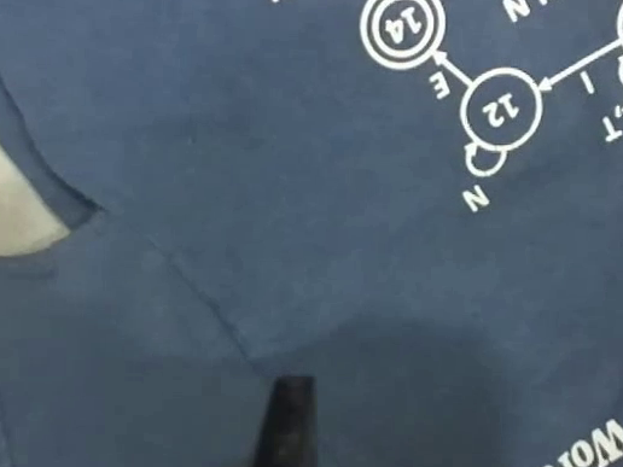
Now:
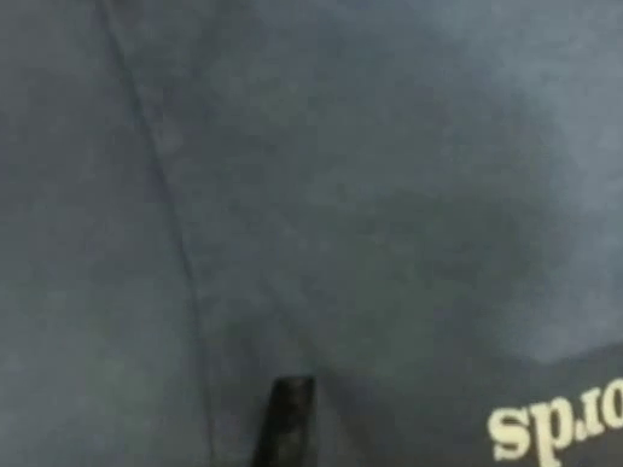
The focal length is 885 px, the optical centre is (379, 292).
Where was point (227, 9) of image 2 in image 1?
[316, 348]
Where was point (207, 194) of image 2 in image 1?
[338, 431]
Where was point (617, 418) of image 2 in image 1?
[584, 462]
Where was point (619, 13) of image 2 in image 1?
[499, 270]
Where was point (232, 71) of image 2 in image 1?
[329, 373]
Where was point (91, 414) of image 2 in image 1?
out of view
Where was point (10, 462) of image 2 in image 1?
out of view
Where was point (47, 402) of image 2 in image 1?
out of view
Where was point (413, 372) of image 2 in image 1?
out of view
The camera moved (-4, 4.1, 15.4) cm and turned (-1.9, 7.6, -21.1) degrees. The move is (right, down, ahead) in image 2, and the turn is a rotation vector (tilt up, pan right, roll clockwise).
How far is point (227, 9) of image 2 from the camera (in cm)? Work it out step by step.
Same point in image 1: (316, 348)
Lens distortion: small
Corrected for the turn = (316, 348) rotated by (1.9, -7.6, 21.1) degrees = (188, 271)
Disparity in y = 271 - 9 = 262 px
Pixels from centre = 271 - 292 = -21 px
Depth = (focal length · move down - pixels from centre · move ahead) / disparity = (885 · 4.1 - (-21) · 15.4) / 262 = (3628.5 - (-323.4)) / 262 = 3951.9 / 262 = 15.1 cm
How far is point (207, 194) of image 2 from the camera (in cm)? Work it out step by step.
Same point in image 1: (338, 431)
Lens distortion: small
Corrected for the turn = (338, 431) rotated by (1.9, -7.6, 21.1) degrees = (179, 358)
Disparity in y = 358 - 194 = 164 px
Pixels from centre = 358 - 292 = 66 px
Depth = (focal length · move down - pixels from centre · move ahead) / disparity = (885 · 4.1 - 66 · 15.4) / 164 = (3628.5 - 1016.4) / 164 = 2612.1 / 164 = 15.9 cm
